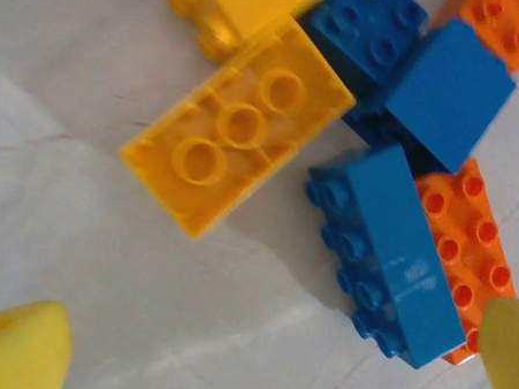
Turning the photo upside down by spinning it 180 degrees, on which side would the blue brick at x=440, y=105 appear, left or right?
left
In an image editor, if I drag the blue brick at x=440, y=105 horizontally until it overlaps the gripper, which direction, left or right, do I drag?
left
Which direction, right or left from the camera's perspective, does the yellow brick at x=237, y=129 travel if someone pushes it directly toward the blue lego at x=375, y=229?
right
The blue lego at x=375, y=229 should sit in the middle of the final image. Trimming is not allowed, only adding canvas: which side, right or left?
right
